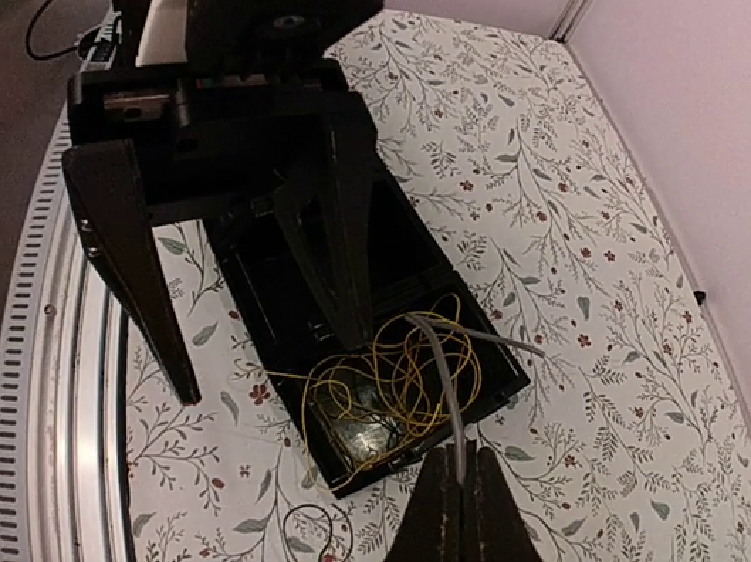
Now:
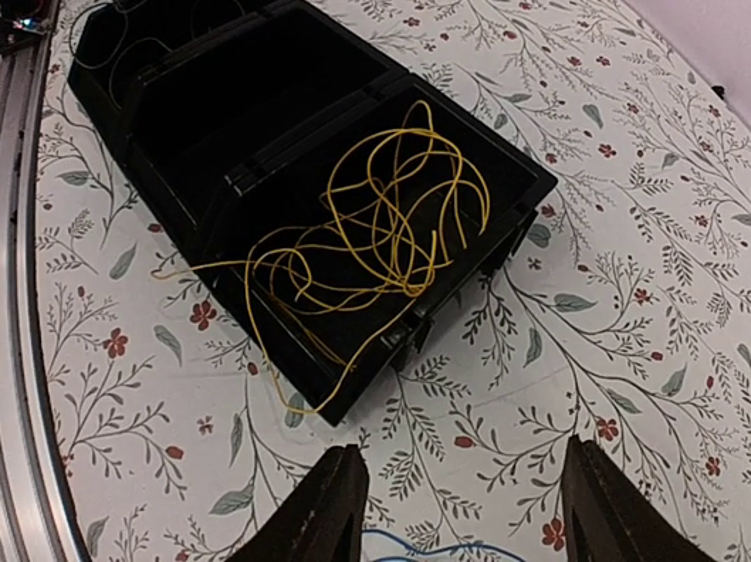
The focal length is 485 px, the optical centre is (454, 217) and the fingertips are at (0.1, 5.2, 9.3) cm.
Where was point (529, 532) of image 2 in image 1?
out of view
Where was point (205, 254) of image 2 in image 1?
[278, 364]
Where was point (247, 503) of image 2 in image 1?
[261, 529]
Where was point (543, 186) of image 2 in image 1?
[519, 383]
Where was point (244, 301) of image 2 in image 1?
[300, 404]
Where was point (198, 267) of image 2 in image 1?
[273, 373]
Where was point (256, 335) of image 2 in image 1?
[302, 428]
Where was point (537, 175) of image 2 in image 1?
[518, 374]
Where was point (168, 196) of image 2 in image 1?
[256, 309]
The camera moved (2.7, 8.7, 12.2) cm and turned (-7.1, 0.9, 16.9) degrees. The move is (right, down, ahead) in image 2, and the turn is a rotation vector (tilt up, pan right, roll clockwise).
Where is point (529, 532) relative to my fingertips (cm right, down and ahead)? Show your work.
Match in image 1: out of view, so can't triangulate
Depth ≈ 23.5 cm
Right of the camera ≈ 4.3 cm
Down from the camera ≈ 18.0 cm
Offset = (right, down, depth) − fingertips = (4.3, 18.0, 23.5) − (0.1, 5.2, 9.3) = (4.2, 12.8, 14.2) cm
Between the fingers? no
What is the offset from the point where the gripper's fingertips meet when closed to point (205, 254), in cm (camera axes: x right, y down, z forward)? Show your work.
Match in image 1: (278, 364)
Lens distortion: too large to triangulate
Depth ≈ 24.6 cm
Right of the camera ≈ -14.0 cm
Down from the camera ≈ 2.1 cm
Offset = (right, down, depth) − fingertips = (-14.0, 2.1, 24.6) − (0.1, 5.2, 9.3) = (-14.1, -3.1, 15.3) cm
Between the fingers? no
